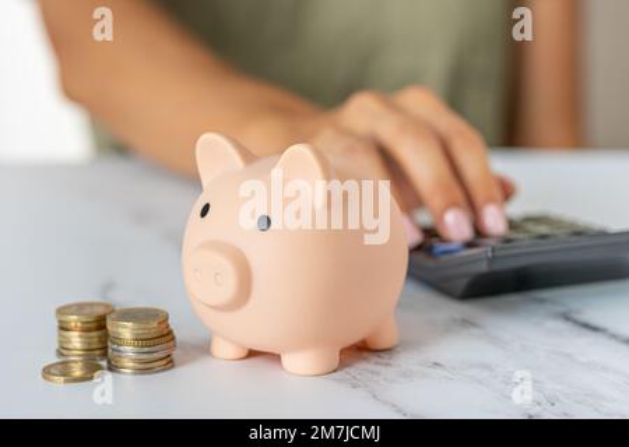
* **the pink piggy bank at (291, 257) depth value (millimeters):** 510
* **the pink piggy bank at (291, 257) → the gold coin at (140, 370) length (millimeters):** 71
* **distance from camera to the stack of coin at (140, 341) (millimeters):** 529
* **the gold coin at (140, 370) distance to camera (millimeters):** 530
* **further back: the spot at pixel (628, 243) or the spot at pixel (375, 271):** spot at pixel (628, 243)
* **distance camera to the spot at pixel (558, 284) (millimeters):** 651
